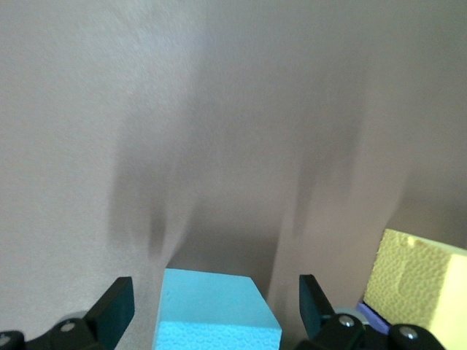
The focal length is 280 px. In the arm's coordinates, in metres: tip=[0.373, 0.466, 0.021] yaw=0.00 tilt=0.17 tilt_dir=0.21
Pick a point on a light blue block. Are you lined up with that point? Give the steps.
Light blue block: pixel (213, 311)
Spot straight below the gripper: (212, 261)
Error right in the image: about -0.005 m
Error up in the image: about -0.005 m
Image right, in the arm's axes = (cos(yaw), sin(yaw)) = (cos(0.00), sin(0.00)) = (1.000, 0.000)
Image up, in the arm's axes = (-sin(yaw), cos(yaw)) = (0.000, 1.000)
Move = error right * image right + error up * image up = -0.005 * (1.000, 0.000) + (-0.005) * (0.000, 1.000) = (-0.005, -0.005) m
Target = tip + move = (0.373, 0.466) + (-0.005, -0.005) = (0.368, 0.461) m
Length of the move = sqrt((-0.005)^2 + (-0.005)^2) = 0.007 m
Lined up (within 0.02 m)? 0.007 < 0.02, so yes
